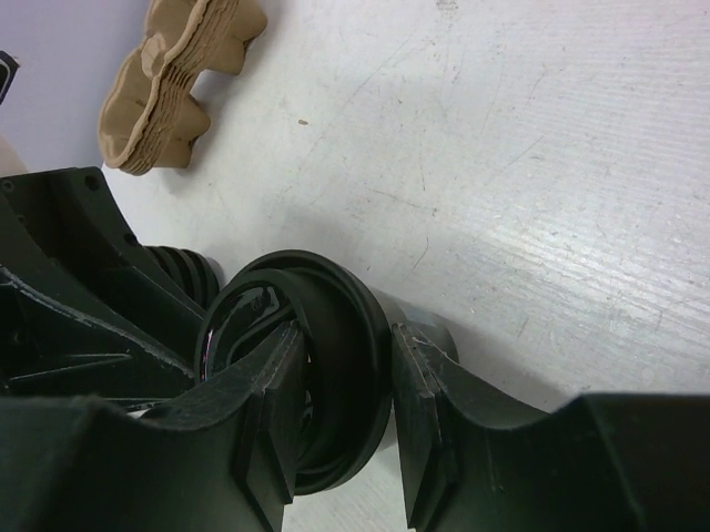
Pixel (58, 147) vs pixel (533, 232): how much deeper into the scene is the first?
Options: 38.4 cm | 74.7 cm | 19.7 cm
38.4 cm
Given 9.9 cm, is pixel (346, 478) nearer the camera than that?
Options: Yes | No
No
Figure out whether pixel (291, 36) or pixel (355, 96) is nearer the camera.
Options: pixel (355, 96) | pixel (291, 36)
pixel (355, 96)
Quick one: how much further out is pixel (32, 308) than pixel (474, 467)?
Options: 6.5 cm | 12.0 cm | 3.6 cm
12.0 cm
